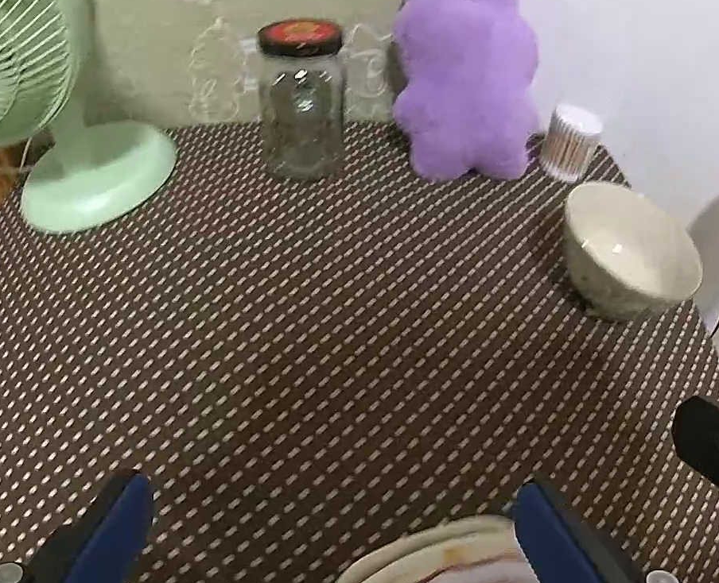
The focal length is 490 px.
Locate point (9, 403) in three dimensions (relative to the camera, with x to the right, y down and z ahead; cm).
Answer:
(-25.2, 7.5, 28.1)

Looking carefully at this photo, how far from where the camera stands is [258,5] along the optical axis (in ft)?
1.386

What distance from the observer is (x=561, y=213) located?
1.463 feet

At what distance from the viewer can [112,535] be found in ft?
0.266

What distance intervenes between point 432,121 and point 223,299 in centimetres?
23.9

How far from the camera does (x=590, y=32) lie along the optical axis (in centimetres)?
45.0

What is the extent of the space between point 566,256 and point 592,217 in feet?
0.162

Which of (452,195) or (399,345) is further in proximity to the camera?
(452,195)

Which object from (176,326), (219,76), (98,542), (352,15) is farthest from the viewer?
(219,76)

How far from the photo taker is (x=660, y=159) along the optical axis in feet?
1.910

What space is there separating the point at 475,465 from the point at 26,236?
1.434ft

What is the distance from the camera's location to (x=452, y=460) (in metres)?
0.283

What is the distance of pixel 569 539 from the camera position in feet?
0.269

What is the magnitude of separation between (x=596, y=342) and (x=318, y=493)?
238 mm

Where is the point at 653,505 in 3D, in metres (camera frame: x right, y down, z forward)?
(0.202, 0.138, 0.264)

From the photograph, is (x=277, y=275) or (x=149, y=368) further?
(x=277, y=275)

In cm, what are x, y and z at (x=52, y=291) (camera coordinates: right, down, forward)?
(-25.4, -0.6, 34.9)

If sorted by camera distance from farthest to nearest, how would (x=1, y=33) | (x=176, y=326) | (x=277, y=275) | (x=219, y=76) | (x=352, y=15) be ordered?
(x=219, y=76)
(x=352, y=15)
(x=277, y=275)
(x=176, y=326)
(x=1, y=33)

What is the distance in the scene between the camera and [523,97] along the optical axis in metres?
0.413

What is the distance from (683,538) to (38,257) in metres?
0.563

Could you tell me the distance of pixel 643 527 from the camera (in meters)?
0.254

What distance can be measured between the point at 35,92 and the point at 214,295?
20.7cm

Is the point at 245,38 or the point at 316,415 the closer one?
the point at 316,415
